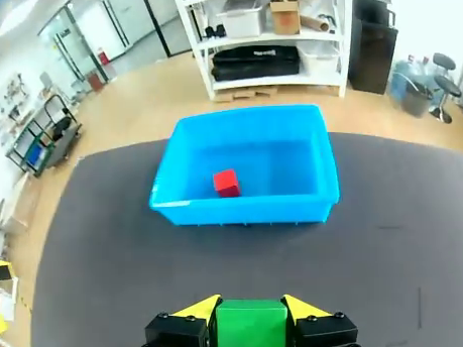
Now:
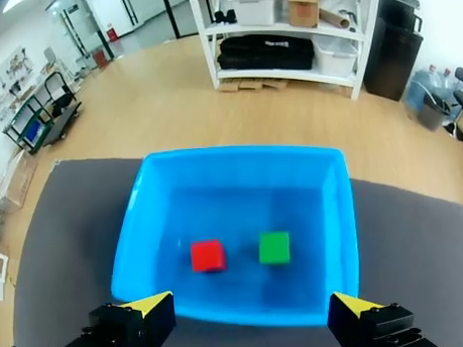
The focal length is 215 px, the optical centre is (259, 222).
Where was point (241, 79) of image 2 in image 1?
[235, 89]
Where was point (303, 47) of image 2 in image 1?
[289, 54]
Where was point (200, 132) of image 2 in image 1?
hidden
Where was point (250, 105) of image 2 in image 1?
hidden
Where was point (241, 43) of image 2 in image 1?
[232, 56]
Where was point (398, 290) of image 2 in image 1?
[387, 206]
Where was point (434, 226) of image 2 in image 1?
[409, 161]
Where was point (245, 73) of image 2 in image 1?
[238, 83]
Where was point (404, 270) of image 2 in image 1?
[389, 192]
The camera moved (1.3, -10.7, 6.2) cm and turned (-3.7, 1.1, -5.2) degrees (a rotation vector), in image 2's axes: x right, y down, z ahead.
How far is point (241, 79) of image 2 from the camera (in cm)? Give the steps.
In image 1: (235, 89)
Lens distortion: too large to triangulate
Depth ≈ 142.0 cm
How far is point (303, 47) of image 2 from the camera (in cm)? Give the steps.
In image 1: (289, 54)
Lens distortion: too large to triangulate
Depth ≈ 116.3 cm
